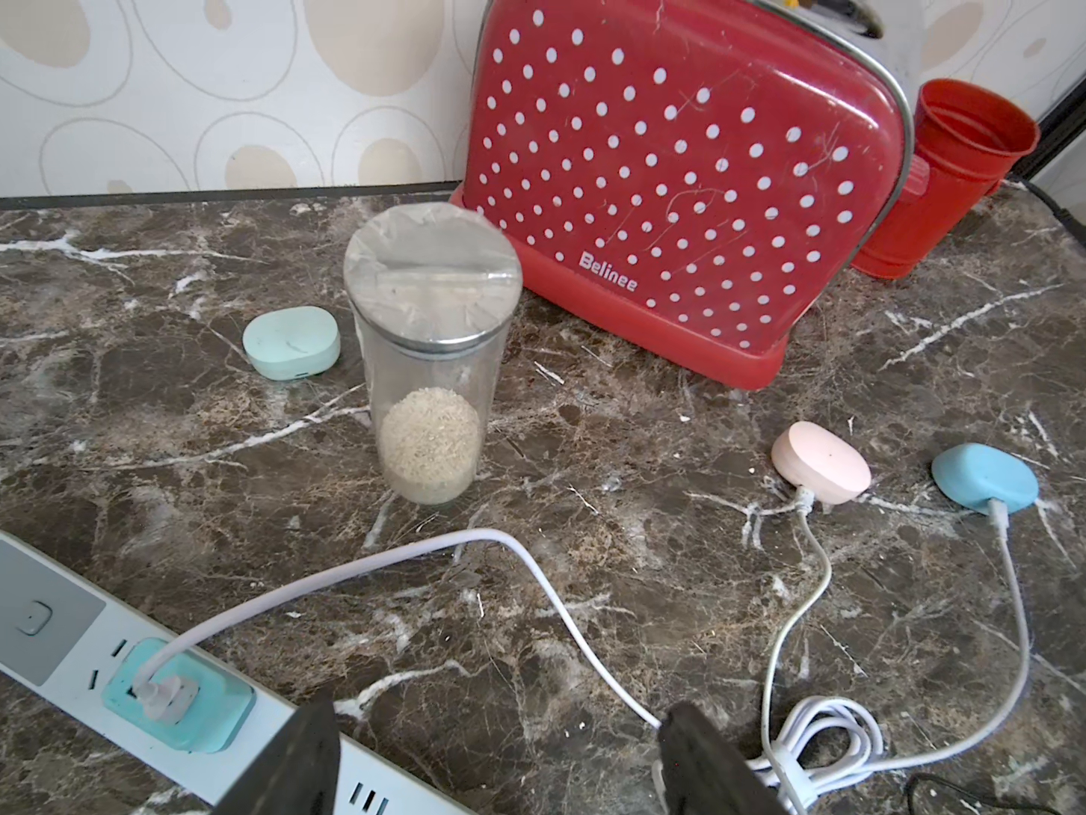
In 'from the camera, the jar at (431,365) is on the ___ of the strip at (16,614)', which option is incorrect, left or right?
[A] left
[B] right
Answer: A
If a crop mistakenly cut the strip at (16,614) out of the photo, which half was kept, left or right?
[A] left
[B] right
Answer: B
